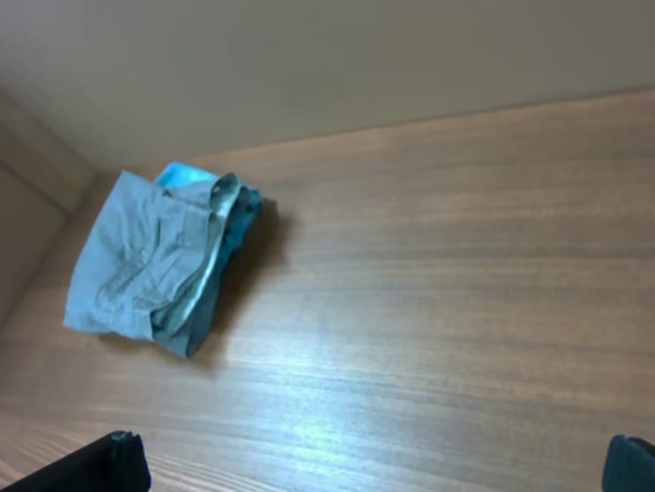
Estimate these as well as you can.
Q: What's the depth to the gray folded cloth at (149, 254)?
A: Approximately 67.7 cm.
